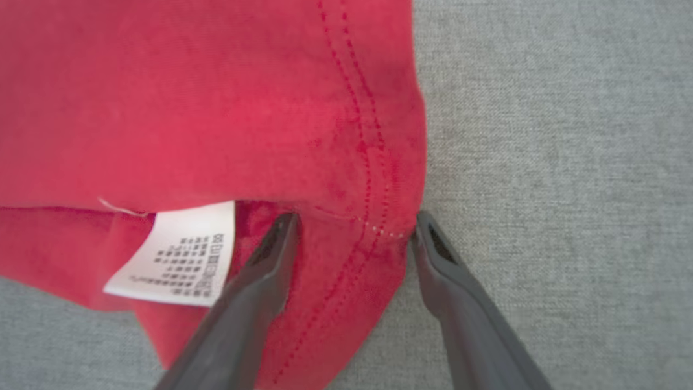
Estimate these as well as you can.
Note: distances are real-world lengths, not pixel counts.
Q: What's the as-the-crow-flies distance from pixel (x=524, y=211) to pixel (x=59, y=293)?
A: 6.6 inches.
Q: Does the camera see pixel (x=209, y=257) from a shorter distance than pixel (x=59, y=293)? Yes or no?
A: Yes.
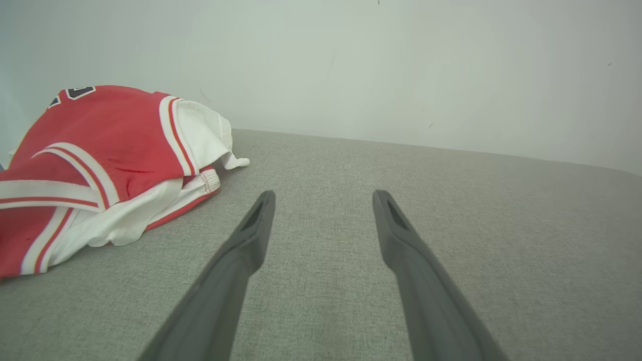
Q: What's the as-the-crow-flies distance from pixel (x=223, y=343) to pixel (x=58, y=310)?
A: 8.3 inches.
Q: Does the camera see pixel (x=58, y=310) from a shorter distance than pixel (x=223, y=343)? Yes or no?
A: No.
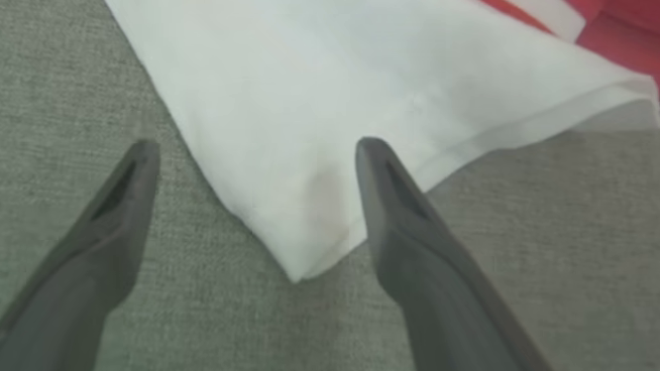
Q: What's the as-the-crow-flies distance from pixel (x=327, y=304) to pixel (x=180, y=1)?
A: 3.4 inches.
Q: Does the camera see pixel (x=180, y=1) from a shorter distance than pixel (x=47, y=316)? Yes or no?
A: No.
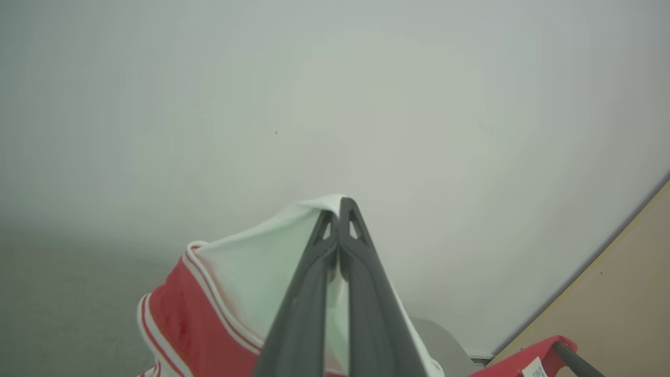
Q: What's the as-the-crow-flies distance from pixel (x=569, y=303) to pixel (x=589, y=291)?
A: 3.5 inches.
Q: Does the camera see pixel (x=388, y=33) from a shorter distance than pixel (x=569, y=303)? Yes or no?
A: Yes.
